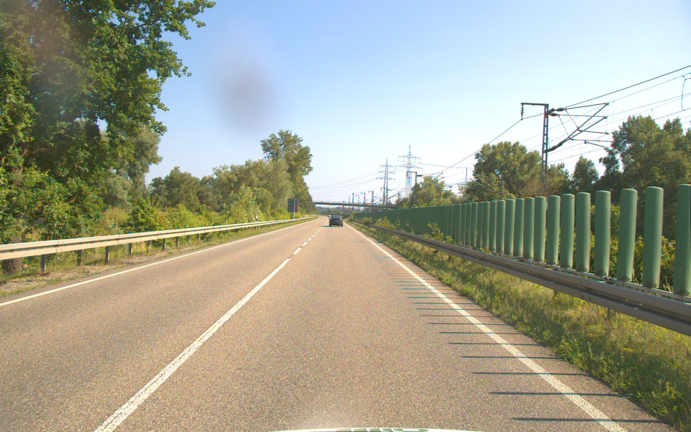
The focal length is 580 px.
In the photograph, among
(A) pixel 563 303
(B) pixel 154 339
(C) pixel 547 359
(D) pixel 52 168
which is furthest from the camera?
(D) pixel 52 168

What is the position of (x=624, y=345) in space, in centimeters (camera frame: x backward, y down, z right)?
(-657, 143, 309)

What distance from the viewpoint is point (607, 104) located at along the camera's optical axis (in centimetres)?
3369

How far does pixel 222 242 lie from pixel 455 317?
2312 centimetres

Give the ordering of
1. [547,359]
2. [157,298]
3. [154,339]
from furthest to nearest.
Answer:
[157,298] → [154,339] → [547,359]

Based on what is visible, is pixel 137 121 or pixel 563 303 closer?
pixel 563 303

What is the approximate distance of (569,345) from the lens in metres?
6.64

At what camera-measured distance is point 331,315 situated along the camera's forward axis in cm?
879

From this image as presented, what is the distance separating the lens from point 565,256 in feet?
32.2

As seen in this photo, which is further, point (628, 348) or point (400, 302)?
point (400, 302)

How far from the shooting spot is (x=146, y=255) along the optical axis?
2168 cm

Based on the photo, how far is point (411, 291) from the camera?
11792 mm

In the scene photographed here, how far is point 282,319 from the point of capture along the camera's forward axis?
331 inches

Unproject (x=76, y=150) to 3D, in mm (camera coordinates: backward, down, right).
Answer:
(-18134, -1854, -8587)

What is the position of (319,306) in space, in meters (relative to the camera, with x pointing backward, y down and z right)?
(-9.74, 1.49, -0.53)

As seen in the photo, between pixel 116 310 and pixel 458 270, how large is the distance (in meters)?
8.46

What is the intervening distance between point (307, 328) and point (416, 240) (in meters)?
18.4

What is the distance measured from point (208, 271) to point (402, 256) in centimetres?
894

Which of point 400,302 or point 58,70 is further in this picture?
point 58,70

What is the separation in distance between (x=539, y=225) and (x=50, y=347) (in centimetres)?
849

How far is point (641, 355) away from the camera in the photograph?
5.74 metres

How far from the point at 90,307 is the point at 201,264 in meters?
8.03

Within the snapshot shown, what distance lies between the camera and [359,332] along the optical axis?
7.57 m
